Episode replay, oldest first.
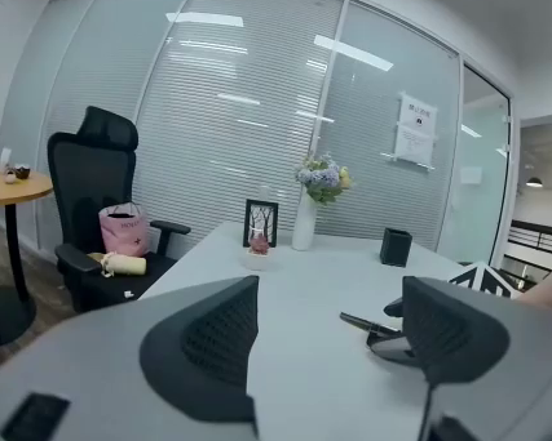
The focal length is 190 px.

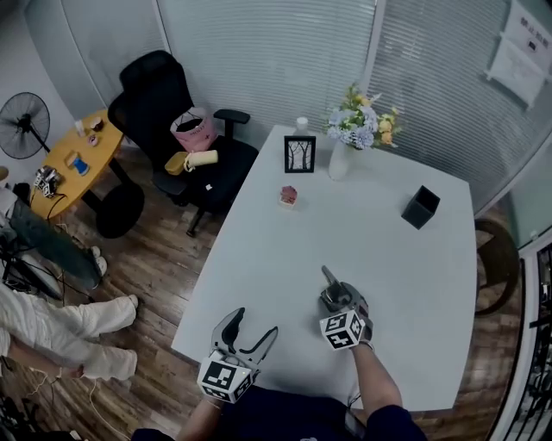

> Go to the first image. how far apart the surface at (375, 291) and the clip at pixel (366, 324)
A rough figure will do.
approx. 144 mm
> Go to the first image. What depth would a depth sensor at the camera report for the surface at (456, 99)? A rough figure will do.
approx. 897 mm
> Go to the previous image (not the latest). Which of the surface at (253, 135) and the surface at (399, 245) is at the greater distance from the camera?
the surface at (253, 135)
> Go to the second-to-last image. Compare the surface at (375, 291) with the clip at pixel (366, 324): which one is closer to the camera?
the clip at pixel (366, 324)
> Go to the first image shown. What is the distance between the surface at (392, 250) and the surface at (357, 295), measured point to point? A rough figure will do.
approx. 274 mm
